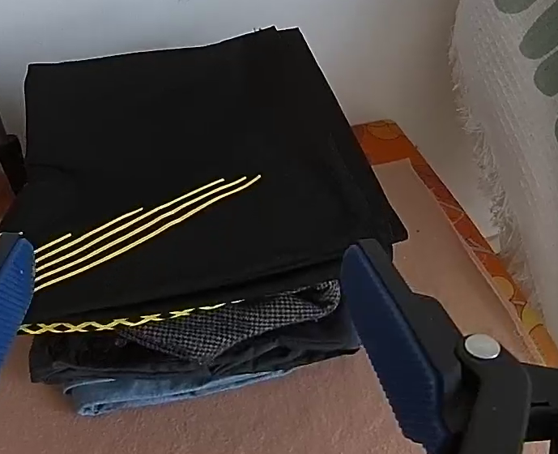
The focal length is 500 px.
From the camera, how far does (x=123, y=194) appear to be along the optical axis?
316mm

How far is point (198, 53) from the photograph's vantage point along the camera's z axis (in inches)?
14.84

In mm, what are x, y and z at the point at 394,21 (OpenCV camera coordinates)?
(141, -229, 535)

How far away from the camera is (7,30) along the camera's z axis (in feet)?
1.33

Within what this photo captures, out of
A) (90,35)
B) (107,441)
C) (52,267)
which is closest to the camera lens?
(52,267)

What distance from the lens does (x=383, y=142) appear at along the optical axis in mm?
603

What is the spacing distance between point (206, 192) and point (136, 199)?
46 mm

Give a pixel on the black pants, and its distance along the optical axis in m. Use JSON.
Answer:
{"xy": [181, 161], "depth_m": 0.332}

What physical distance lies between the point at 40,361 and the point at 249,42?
292 millimetres

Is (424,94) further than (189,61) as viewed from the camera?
Yes

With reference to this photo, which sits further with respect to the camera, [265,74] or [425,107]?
[425,107]

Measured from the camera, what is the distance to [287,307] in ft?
0.98

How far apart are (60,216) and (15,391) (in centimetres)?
15.7

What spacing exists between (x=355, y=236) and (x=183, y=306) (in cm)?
10.4

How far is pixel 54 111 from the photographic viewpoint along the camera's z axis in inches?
14.05

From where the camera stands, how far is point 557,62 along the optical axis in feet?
1.35

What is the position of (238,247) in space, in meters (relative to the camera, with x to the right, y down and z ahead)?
(-0.023, 0.012, 0.285)

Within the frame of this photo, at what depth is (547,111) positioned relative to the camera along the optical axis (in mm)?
430
